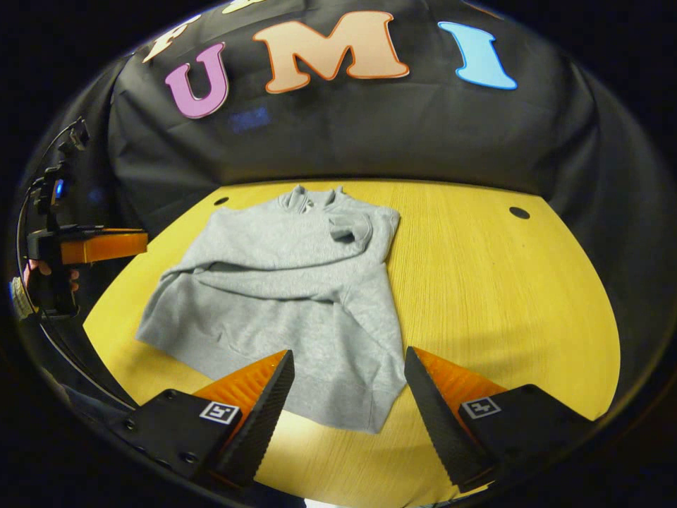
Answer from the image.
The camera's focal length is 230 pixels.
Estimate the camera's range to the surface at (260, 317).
Its depth is about 10.6 inches.
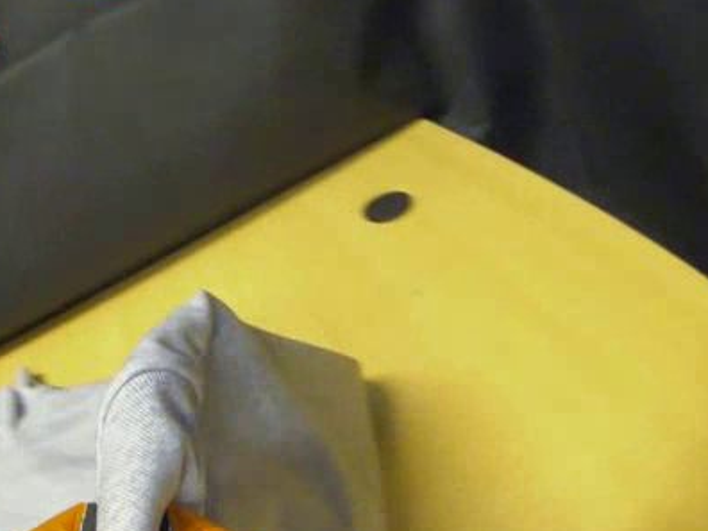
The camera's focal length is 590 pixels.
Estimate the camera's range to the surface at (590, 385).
Its depth is about 15.0 inches.
